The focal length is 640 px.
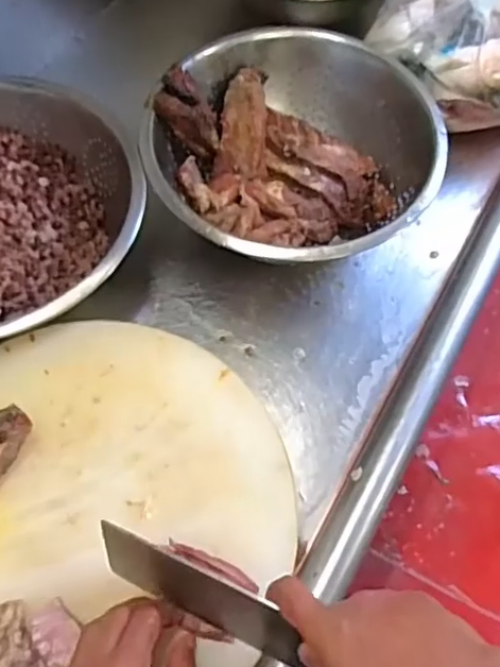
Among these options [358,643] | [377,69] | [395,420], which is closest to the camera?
[358,643]

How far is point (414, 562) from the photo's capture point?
0.889m

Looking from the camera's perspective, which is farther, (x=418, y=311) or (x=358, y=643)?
(x=418, y=311)

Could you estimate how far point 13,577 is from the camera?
0.542 metres

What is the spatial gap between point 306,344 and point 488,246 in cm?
26.3

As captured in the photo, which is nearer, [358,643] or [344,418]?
[358,643]

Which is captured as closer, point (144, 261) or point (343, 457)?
point (343, 457)

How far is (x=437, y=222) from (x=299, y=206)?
0.211m

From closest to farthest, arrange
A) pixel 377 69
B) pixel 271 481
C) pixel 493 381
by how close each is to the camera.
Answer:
pixel 271 481, pixel 377 69, pixel 493 381

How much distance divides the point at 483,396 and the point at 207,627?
644mm

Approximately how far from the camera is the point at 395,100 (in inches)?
29.62

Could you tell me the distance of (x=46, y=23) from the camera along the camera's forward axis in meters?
0.885

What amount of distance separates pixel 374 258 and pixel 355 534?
13.61 inches

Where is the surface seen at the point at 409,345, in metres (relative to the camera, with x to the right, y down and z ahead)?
(0.184, 0.014, 0.731)

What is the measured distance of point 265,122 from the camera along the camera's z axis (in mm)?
753

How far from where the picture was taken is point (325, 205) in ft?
2.449

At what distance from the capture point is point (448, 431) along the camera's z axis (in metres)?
0.966

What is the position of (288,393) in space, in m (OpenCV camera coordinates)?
(0.042, 0.065, 0.705)

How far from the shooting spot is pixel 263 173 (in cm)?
75.6

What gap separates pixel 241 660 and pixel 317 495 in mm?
186

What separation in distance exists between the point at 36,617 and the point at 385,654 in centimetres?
29.1

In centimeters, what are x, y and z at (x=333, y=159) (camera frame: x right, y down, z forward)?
(10.3, -21.3, 77.1)

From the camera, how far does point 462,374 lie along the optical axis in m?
1.015
